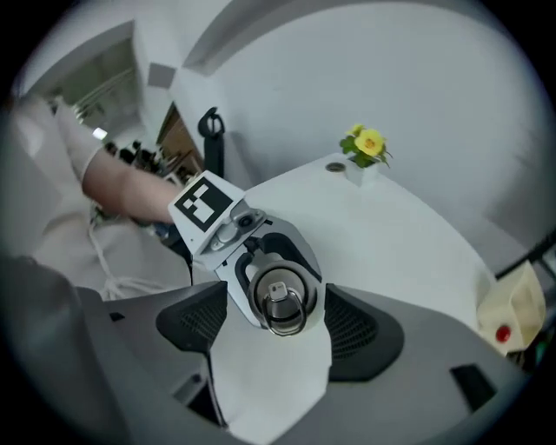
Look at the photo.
Of the spot at (x=237, y=105) and the spot at (x=271, y=335), the one farther from the camera is the spot at (x=237, y=105).
Comparing the spot at (x=223, y=116) with the spot at (x=245, y=300), the nearer to the camera is the spot at (x=245, y=300).
Of the two, the spot at (x=279, y=320) and the spot at (x=235, y=300), the one nearest the camera is the spot at (x=279, y=320).
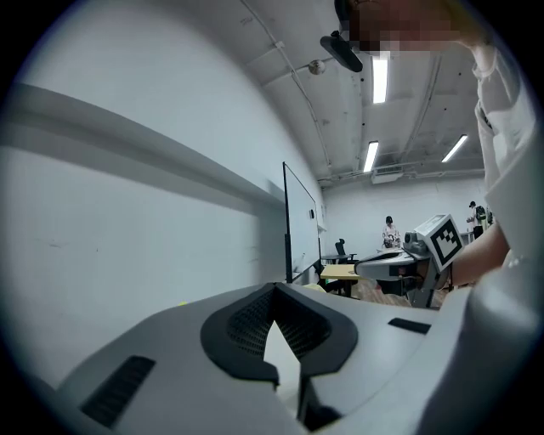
Of the spot at (x=387, y=204) and the spot at (x=206, y=178), the one farther from the camera is the spot at (x=387, y=204).
Comparing the spot at (x=201, y=125) with the spot at (x=336, y=269), the nearer to the camera is the spot at (x=201, y=125).
Of the two, the spot at (x=382, y=175) and the spot at (x=201, y=138), the one nearest the camera is the spot at (x=201, y=138).
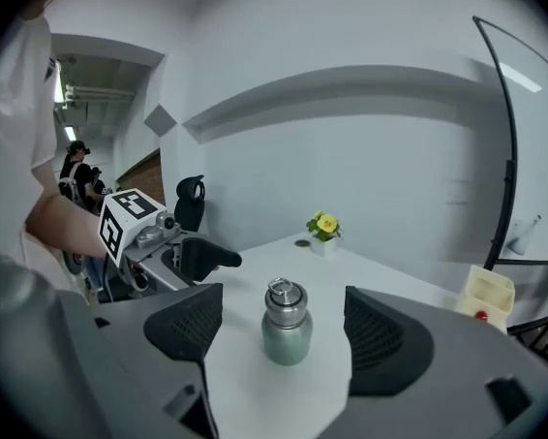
Of the spot at (x=362, y=212) and the spot at (x=309, y=219), the one farther from the camera is the spot at (x=309, y=219).
Comparing the spot at (x=161, y=193) with the spot at (x=396, y=123), the nearer to the camera is the spot at (x=396, y=123).
Of the two, the spot at (x=383, y=144) and the spot at (x=301, y=320), the one nearest the camera is the spot at (x=301, y=320).
